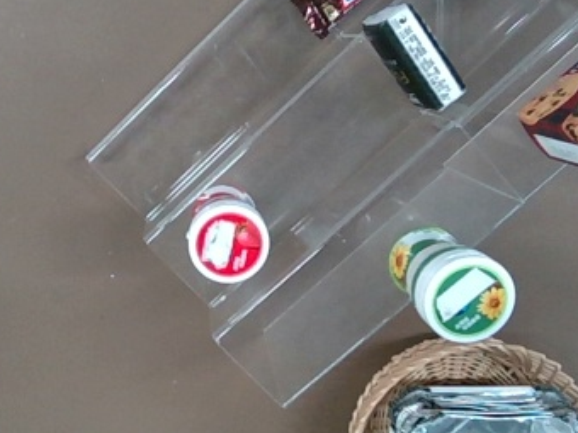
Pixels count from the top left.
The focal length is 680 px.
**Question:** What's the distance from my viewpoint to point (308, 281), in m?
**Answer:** 0.581

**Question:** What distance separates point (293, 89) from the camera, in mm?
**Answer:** 578

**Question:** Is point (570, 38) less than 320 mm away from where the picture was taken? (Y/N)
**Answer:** N

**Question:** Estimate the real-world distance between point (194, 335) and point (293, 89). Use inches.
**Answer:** 9.4

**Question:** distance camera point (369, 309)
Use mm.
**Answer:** 543

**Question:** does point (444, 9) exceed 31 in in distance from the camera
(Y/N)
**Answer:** N

